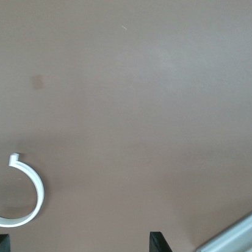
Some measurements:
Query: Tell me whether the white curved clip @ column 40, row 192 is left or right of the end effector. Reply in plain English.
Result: Relative to the gripper, the white curved clip @ column 40, row 192 is on the left.
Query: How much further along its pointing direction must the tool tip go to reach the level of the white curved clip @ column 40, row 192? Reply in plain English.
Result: To be level with the white curved clip @ column 40, row 192, the gripper must still advance 15.1 inches.
